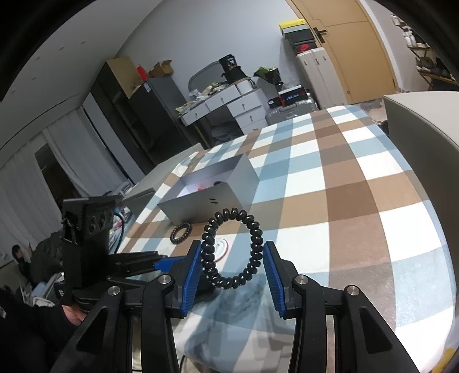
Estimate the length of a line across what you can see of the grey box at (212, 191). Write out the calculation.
Actual size ≈ 20.2 cm
Edge pixels: (161, 209), (258, 177)
Size in the image = √((258 − 161)² + (209 − 177)²) = 102 px
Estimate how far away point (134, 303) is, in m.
0.06
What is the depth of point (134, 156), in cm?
266.9
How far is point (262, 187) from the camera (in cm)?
31.5
